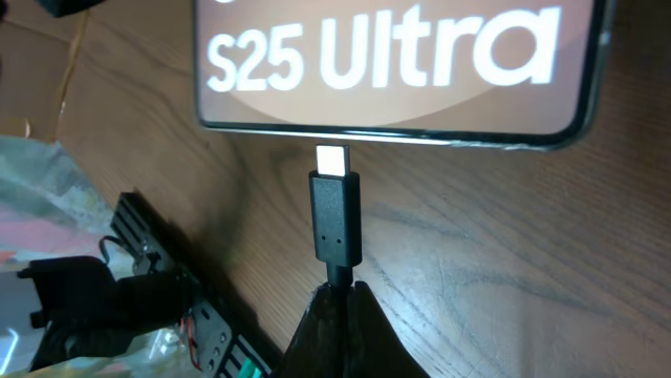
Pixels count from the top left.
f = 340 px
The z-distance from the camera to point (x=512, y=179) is 0.240 meters.
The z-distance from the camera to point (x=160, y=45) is 0.509 meters.
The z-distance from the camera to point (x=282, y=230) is 0.354 meters.
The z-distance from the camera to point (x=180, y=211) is 0.456 meters.
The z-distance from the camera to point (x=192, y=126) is 0.453 meters.
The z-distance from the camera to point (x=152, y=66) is 0.519 meters.
